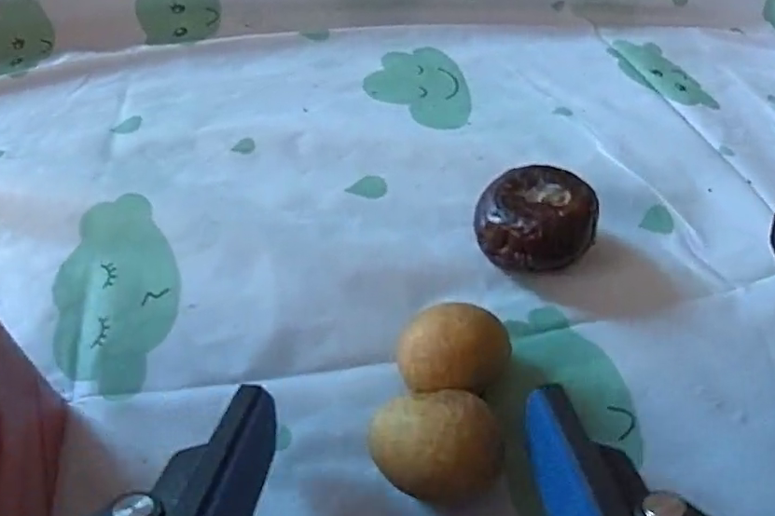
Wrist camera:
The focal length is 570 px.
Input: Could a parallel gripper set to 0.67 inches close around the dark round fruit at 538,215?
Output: nope
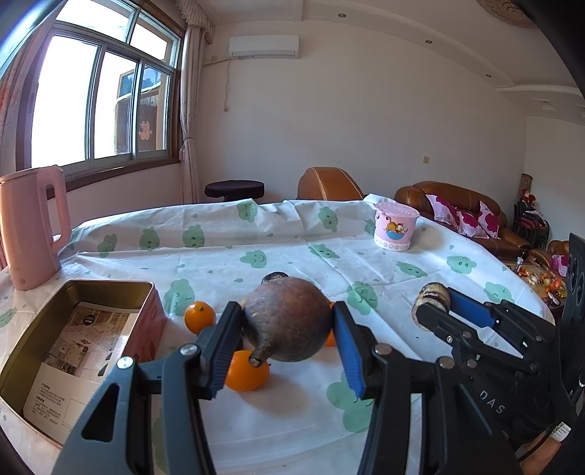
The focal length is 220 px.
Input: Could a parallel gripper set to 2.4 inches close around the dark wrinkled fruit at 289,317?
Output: yep
